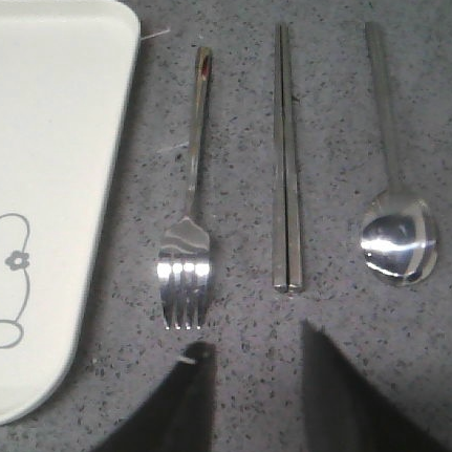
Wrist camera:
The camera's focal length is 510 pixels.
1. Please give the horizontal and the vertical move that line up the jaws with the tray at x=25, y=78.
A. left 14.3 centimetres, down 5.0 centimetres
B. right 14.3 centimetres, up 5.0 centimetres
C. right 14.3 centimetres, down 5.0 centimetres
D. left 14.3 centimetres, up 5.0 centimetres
D. left 14.3 centimetres, up 5.0 centimetres
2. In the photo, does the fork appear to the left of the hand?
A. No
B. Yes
B. Yes
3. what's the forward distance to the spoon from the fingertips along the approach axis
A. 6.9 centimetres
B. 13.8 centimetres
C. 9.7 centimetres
B. 13.8 centimetres
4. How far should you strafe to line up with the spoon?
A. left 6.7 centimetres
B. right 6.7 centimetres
B. right 6.7 centimetres
